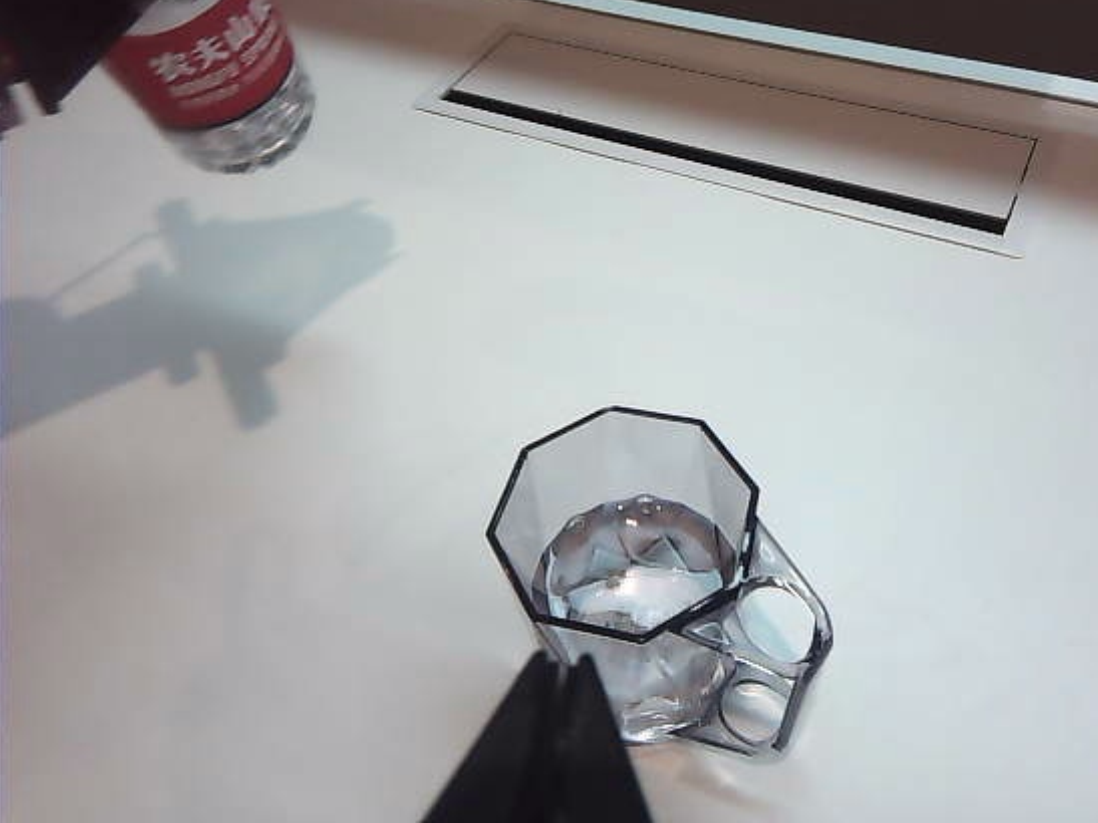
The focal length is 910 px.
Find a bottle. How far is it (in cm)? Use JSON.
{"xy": [209, 65], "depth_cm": 33.6}
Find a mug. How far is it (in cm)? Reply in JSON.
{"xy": [637, 557], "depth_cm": 34.8}
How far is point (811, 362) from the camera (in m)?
0.443
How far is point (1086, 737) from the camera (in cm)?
31.9
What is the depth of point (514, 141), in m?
0.581
